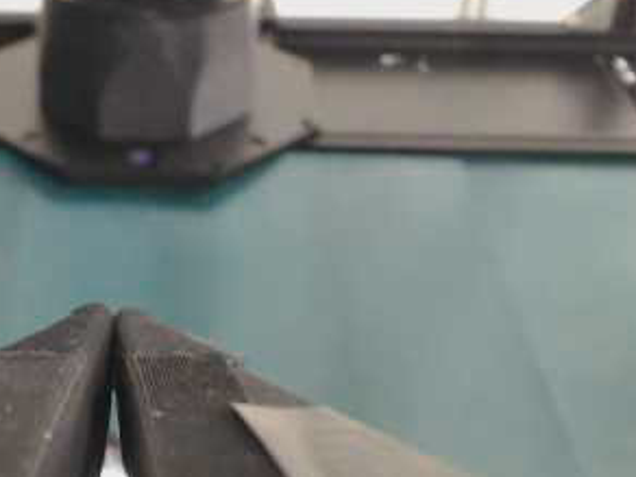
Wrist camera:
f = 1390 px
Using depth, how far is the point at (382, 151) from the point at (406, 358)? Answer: The straight-line distance between the point at (382, 151) and the point at (406, 358) is 7.9 in.
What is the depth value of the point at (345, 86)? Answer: The camera depth at the point at (345, 86) is 34.3 in.
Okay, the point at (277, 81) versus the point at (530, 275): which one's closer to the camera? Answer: Between the point at (277, 81) and the point at (530, 275), the one closer to the camera is the point at (530, 275).
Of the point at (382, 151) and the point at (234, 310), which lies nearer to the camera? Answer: Checking the point at (382, 151) against the point at (234, 310), the one with less depth is the point at (234, 310).
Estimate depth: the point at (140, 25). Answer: Seen from the camera, the point at (140, 25) lies at a depth of 28.6 in.
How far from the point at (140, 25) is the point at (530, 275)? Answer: The distance separating the point at (530, 275) and the point at (140, 25) is roughly 9.3 in.
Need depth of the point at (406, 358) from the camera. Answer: The camera's distance to the point at (406, 358) comes out to 24.6 in.
